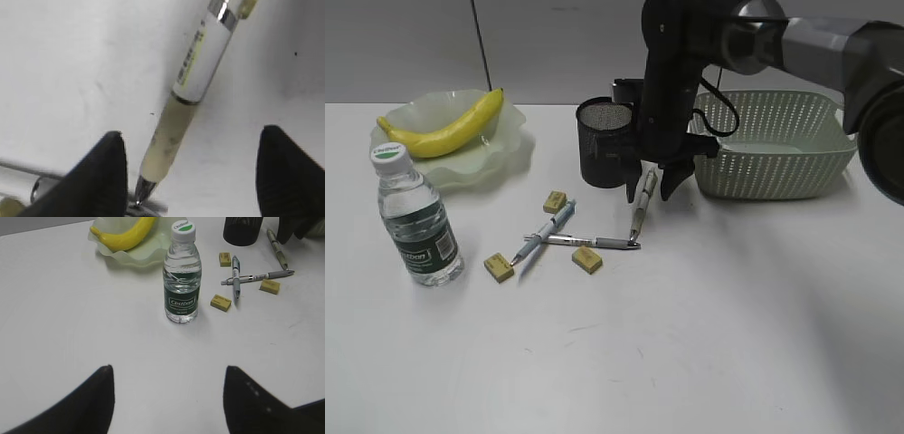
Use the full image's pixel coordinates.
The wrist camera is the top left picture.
### Is the gripper's aim off the cream pen near (x=218, y=50) by no more than 5 centimeters?
yes

### How far ahead of the fingertips is the cream pen near (x=218, y=50), measured along the gripper's pointing direction? In centimetres, please. No need to be exact. Digits only.
4

